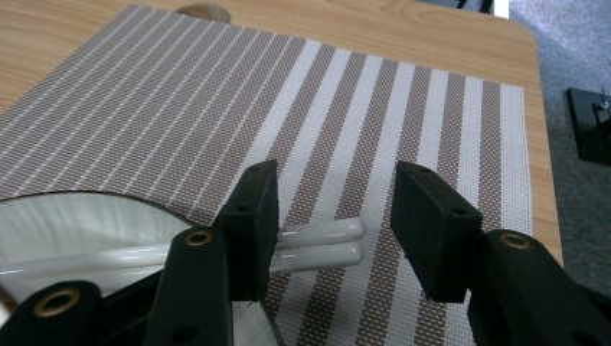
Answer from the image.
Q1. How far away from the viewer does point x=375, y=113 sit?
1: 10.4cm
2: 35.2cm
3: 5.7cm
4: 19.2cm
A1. 4: 19.2cm

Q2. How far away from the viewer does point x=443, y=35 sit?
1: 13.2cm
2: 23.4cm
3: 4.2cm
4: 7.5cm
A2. 2: 23.4cm

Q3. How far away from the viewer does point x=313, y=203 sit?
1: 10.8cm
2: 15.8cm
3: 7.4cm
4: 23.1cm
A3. 2: 15.8cm

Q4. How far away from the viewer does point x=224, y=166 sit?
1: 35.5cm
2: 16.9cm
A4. 2: 16.9cm

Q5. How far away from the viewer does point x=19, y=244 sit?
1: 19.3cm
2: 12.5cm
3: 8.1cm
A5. 2: 12.5cm

